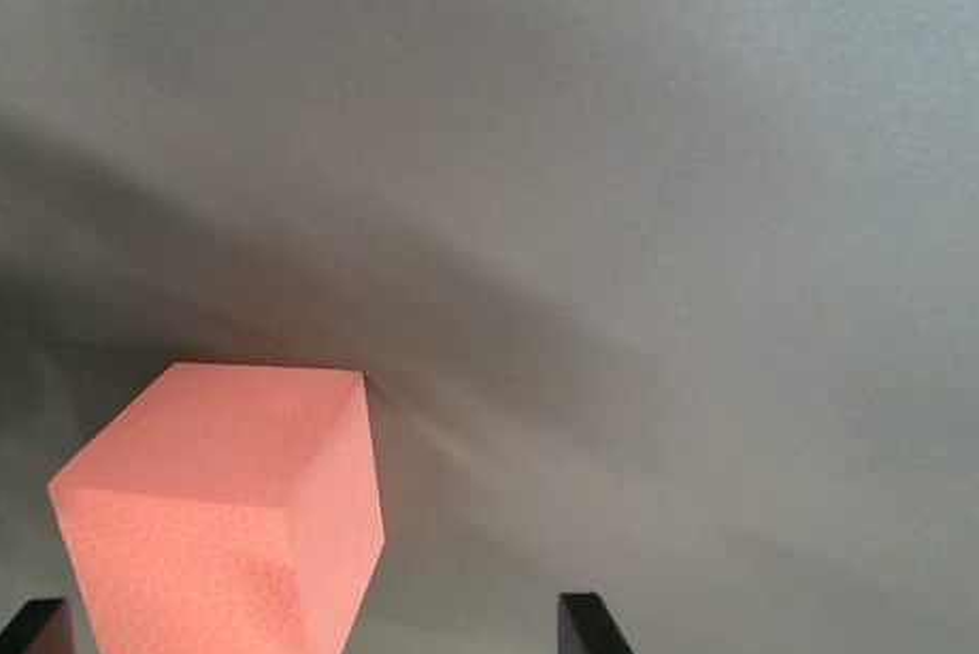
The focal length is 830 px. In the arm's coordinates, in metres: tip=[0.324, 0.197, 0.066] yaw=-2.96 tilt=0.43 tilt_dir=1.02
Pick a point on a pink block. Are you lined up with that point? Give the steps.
Pink block: at (220, 514)
Where the gripper would land: (406, 420)
Offset right in the image ≈ -0.024 m
Offset up in the image ≈ 0.011 m (measured in the arm's xy plane; from this camera angle, the point appears below the landing spot)
Image right, in the arm's axes = (cos(yaw), sin(yaw)) = (cos(-2.96), sin(-2.96)) = (-0.984, -0.181)
Image up, in the arm's axes = (-sin(yaw), cos(yaw)) = (0.181, -0.984)
Move = offset right × image right + offset up × image up = -0.024 × (-0.984, -0.181) + 0.011 × (0.181, -0.984) = (0.026, -0.006) m
Target = tip + move = (0.324, 0.197) + (0.026, -0.006) = (0.350, 0.191) m
Length of the move = √(0.026² + (-0.006)²) = 0.027 m
Lined up (within 0.02 m)? 0.027 ≥ 0.02, so no
